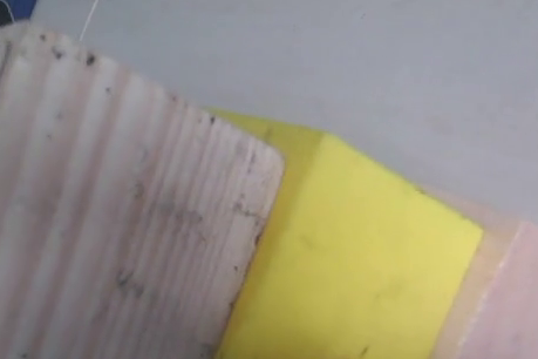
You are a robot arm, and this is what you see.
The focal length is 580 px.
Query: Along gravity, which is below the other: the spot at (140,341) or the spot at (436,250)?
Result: spot at (436,250)
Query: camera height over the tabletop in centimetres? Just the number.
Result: 21.0
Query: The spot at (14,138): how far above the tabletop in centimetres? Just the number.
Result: 18.8
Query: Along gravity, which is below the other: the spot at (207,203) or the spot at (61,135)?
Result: spot at (207,203)
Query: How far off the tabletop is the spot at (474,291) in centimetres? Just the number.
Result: 8.7
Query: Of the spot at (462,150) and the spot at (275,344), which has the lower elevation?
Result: spot at (462,150)
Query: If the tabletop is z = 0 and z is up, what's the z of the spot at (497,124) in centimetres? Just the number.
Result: 0.0
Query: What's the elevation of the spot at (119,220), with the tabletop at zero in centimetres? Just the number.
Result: 17.0
